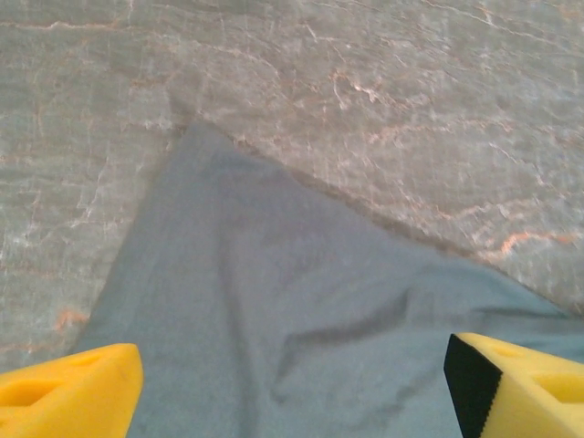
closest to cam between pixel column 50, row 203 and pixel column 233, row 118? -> pixel column 50, row 203
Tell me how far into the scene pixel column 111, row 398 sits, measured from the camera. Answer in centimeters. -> 7.7 cm
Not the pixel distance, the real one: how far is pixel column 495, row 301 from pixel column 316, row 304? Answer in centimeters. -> 15.0 cm
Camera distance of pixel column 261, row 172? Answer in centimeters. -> 23.9 cm
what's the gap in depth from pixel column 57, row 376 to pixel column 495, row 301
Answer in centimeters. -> 21.1 cm
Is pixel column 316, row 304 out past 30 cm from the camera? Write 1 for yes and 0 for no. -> 0
